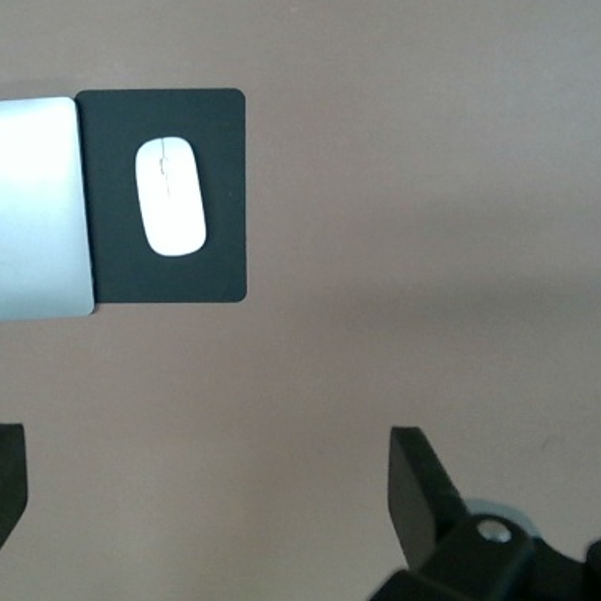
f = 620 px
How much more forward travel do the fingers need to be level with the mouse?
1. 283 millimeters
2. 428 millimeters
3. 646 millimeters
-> 2.
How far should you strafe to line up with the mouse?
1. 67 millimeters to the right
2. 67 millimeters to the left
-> 2.
